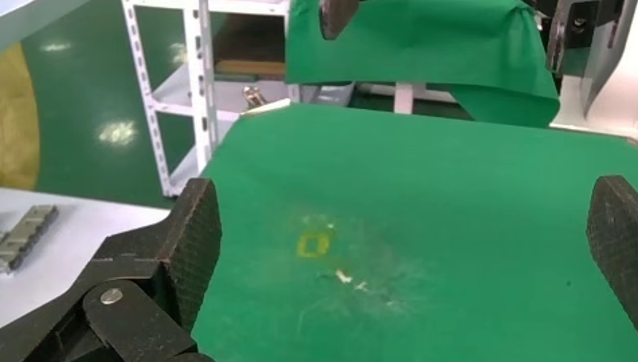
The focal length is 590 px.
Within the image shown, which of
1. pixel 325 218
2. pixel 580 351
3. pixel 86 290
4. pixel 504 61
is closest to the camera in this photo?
pixel 86 290

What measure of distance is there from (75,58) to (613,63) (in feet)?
6.83

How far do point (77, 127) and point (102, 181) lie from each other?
345 mm

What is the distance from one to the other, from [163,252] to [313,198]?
0.52 metres

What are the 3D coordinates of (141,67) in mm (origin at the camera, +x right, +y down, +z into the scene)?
(-458, -295, 1544)

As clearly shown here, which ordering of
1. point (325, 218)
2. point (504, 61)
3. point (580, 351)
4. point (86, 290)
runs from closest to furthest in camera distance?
1. point (86, 290)
2. point (580, 351)
3. point (325, 218)
4. point (504, 61)

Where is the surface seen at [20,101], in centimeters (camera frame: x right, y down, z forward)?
(-38.9, -10.5, 78.9)

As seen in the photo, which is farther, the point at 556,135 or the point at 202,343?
the point at 556,135

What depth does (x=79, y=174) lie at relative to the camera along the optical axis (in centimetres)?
190.3

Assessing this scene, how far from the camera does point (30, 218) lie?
737mm

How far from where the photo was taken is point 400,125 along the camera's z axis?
30.10 inches

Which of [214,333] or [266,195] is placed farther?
[266,195]

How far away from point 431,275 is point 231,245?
197 millimetres

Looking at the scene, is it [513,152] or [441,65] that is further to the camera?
[441,65]

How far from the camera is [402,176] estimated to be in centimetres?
67.8

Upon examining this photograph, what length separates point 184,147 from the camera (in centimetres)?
196.7

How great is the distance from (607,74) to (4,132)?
1.50m

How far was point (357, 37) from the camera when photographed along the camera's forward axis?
126.1 cm

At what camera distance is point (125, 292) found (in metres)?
0.11

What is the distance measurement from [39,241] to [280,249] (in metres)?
0.33

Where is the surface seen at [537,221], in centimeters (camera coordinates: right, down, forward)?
(23.7, 4.4, 61.9)

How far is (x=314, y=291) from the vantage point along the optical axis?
539 mm

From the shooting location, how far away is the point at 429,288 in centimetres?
54.2
